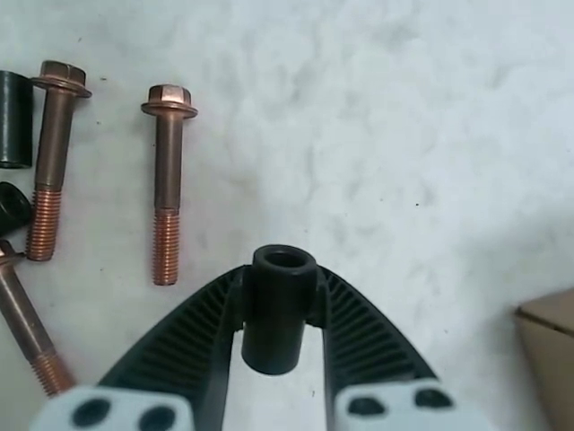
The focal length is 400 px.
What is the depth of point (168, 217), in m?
0.149
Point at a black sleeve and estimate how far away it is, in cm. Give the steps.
Location: (281, 315)
Opposite edges: (283, 245), (283, 373)
Apparent size = 373 − 245 = 128 px
Physical size ≈ 4.0 cm
Depth = focal length × physical size ÷ apparent size = 400 × 4.0 ÷ 128 = 12.5 cm
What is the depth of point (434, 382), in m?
0.078
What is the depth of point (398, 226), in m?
0.157
